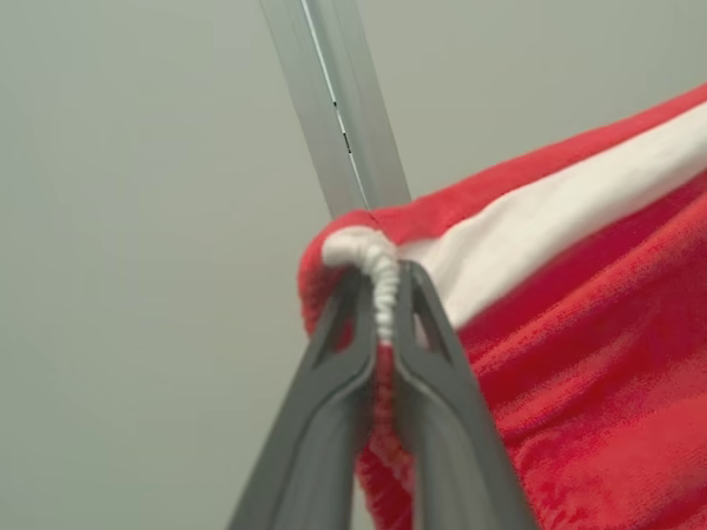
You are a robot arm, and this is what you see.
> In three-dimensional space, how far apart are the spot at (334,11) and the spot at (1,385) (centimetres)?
40.3
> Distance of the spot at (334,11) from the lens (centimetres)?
47.0
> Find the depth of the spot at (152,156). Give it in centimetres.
45.3
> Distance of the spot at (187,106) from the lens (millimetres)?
452
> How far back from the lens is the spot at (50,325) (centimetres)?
45.6
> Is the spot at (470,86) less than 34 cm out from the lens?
No.
